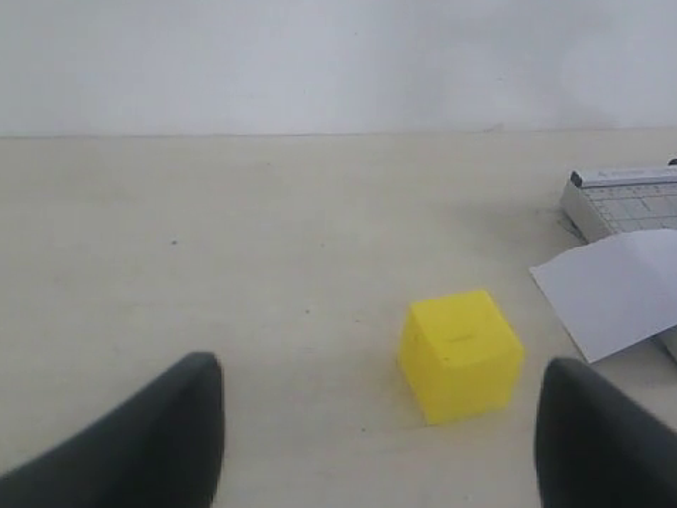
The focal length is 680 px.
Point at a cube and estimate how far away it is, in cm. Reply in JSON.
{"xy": [461, 354], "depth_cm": 44.4}
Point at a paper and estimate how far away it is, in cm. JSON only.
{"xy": [619, 290], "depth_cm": 56.3}
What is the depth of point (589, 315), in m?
0.563
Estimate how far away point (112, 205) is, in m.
0.606
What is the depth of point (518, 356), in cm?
45.7
